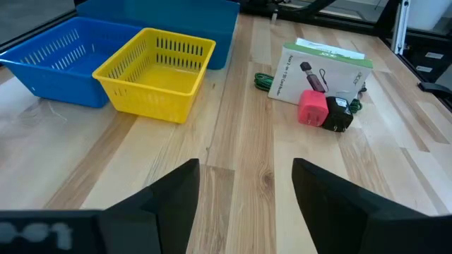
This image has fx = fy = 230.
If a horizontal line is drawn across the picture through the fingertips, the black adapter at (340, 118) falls above it.
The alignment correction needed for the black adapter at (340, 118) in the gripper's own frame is 136 millimetres right and 34 millimetres down.
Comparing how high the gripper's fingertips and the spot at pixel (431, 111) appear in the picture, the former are lower.
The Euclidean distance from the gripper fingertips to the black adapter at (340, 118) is 235 millimetres.
